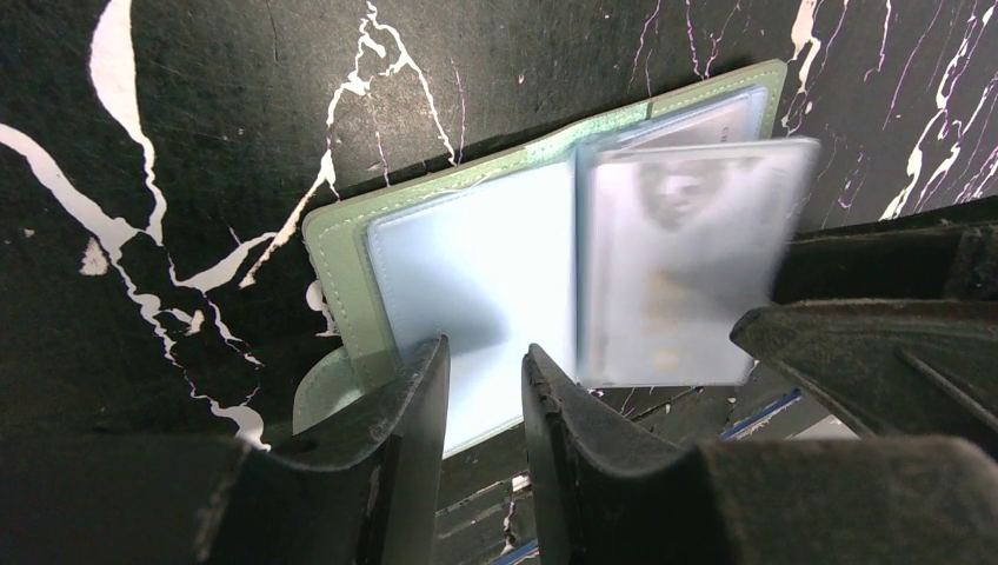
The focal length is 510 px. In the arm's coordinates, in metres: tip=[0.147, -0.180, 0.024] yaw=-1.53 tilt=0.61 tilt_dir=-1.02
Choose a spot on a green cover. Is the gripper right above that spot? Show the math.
Green cover: at (334, 226)
Going straight down, the gripper lands at: (472, 337)
Gap right in the picture ~ -0.033 m
Gap up in the picture ~ 0.043 m
Picture right, in the arm's axes = (cos(yaw), sin(yaw)) = (cos(-1.53), sin(-1.53)) = (0.041, -0.999)
Picture up, in the arm's axes = (-sin(yaw), cos(yaw)) = (0.999, 0.041)
Move = gap right * picture right + gap up * picture up = -0.033 * (0.041, -0.999) + 0.043 * (0.999, 0.041) = (0.042, 0.035) m
Goal = tip + move = (0.147, -0.180) + (0.042, 0.035) = (0.189, -0.145) m
Length of the move = sqrt(0.042**2 + 0.035**2) = 0.055 m
Lined up (within 0.02 m)? 0.055 >= 0.02, so no
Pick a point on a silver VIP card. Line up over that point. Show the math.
Silver VIP card: at (691, 220)
Going straight down, the gripper lands at: (472, 337)
Gap right in the picture ~ 0.058 m
Gap up in the picture ~ 0.034 m
Picture right, in the arm's axes = (cos(yaw), sin(yaw)) = (cos(-1.53), sin(-1.53)) = (0.041, -0.999)
Picture up, in the arm's axes = (-sin(yaw), cos(yaw)) = (0.999, 0.041)
Move = gap right * picture right + gap up * picture up = 0.058 * (0.041, -0.999) + 0.034 * (0.999, 0.041) = (0.036, -0.057) m
Goal = tip + move = (0.147, -0.180) + (0.036, -0.057) = (0.183, -0.237) m
Length of the move = sqrt(0.036**2 + (-0.057)**2) = 0.067 m
Lined up before moving (within 0.02 m)? 0.067 >= 0.02, so no
